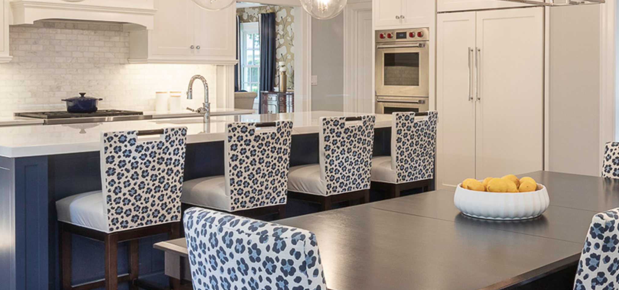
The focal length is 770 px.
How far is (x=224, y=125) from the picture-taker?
4.81m

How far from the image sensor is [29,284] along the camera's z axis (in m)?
3.71

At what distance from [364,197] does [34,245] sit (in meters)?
1.93

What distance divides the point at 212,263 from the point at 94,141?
227 centimetres

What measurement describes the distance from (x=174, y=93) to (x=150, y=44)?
57cm

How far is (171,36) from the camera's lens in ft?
23.3

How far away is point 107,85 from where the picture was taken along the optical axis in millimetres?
7143

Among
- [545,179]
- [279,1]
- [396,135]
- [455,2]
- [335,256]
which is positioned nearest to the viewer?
[335,256]

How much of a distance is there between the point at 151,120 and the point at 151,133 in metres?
2.73

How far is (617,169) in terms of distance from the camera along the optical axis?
3.67m

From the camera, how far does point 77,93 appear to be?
700cm

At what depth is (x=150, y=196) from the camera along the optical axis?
12.5 feet

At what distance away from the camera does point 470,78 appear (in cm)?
657

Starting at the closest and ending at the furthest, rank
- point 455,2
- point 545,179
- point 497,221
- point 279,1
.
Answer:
point 497,221 < point 545,179 < point 455,2 < point 279,1

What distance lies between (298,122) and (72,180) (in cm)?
154

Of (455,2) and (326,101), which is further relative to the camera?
(326,101)

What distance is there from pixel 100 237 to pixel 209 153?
105 centimetres

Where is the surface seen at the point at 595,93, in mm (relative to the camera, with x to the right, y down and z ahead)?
(2178, -398, 5680)

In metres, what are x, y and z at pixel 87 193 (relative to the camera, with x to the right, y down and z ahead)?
(-1.09, 0.24, 4.00)

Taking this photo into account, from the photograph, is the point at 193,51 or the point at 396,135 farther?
the point at 193,51

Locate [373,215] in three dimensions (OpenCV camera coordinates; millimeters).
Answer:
(225, 246, 2702)

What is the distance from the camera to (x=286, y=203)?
435cm

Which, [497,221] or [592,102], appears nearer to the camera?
[497,221]
